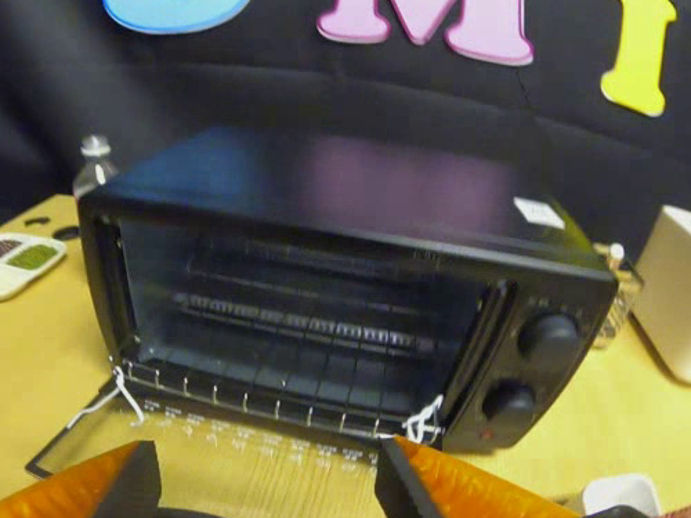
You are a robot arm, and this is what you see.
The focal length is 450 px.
Roughly how far is the toaster oven at pixel <339, 304> from pixel <167, 278> in the actual scene?
(1) 10 inches (2) 6 inches
(2)

What distance separates the toaster oven at pixel <339, 304> from the camera?
(1) 25 inches (2) 16 inches (3) 39 inches
(2)

How far does the camera sit from pixel <137, 406>?
(1) 19 inches (2) 12 inches (3) 31 inches
(2)

What is the depth separation between pixel <201, 156> and pixel <358, 357>, the farther of the two?
(1) 3 inches (2) 2 inches (3) 5 inches
(2)

Could you tell me how far apart pixel <358, 357> and pixel <219, 223> really are?
(1) 8 inches (2) 13 inches
(1)

